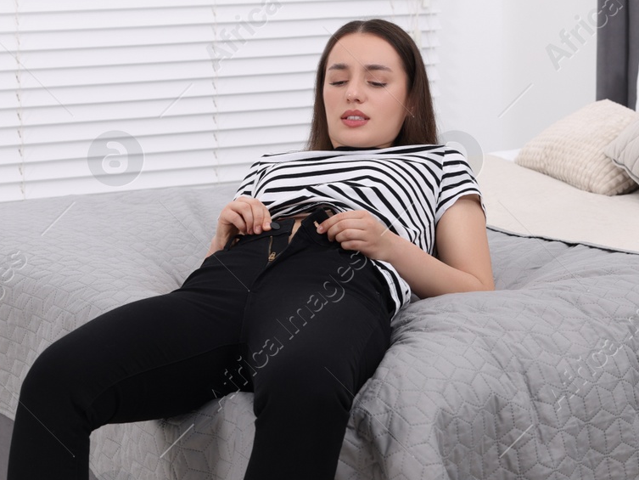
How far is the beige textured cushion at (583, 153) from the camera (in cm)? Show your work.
Endpoints: (515, 161), (636, 114)
Physical size ≈ 30.9 cm
Size in the image = √((636 − 515)² + (161 − 114)²) = 130 px
Focal length ≈ 1370 px
Depth = focal length × physical size / size in the image = 1370 × 30.9 / 130 = 325.6 cm
